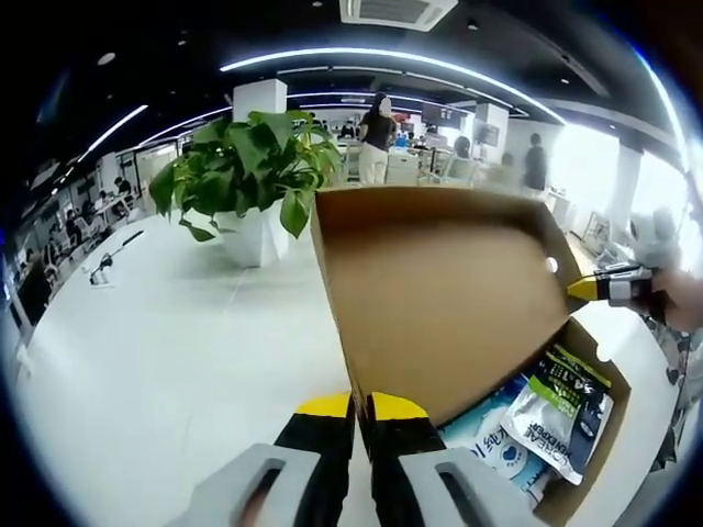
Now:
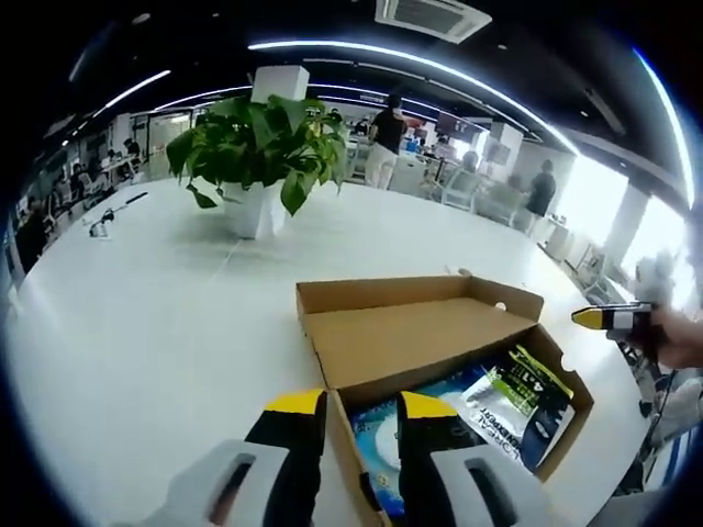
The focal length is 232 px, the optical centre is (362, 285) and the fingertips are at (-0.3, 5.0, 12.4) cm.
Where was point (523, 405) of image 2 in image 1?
[566, 407]
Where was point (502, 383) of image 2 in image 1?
[544, 388]
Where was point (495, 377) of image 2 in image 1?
[537, 382]
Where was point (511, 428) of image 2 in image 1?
[559, 434]
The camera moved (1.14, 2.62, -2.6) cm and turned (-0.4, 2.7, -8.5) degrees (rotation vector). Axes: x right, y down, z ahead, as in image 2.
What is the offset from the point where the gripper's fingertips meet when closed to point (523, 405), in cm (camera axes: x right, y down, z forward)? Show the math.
Match in image 1: (566, 407)
Lens distortion: too large to triangulate
Estimated depth: about 17.6 cm
Right of the camera: about 17.1 cm
Down from the camera: about 12.7 cm
Offset = (right, down, depth) - fingertips = (17.1, 12.7, 17.6) - (-0.3, 5.0, 12.4) = (17.4, 7.7, 5.2) cm
Between the fingers? no
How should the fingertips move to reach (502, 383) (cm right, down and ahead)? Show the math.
Match in image 1: (544, 388)
Lens distortion: too large to triangulate
Estimated depth: about 20.3 cm
Right of the camera: about 15.4 cm
Down from the camera: about 10.8 cm
Offset = (right, down, depth) - fingertips = (15.4, 10.8, 20.3) - (-0.3, 5.0, 12.4) = (15.7, 5.8, 7.9) cm
Between the fingers? no
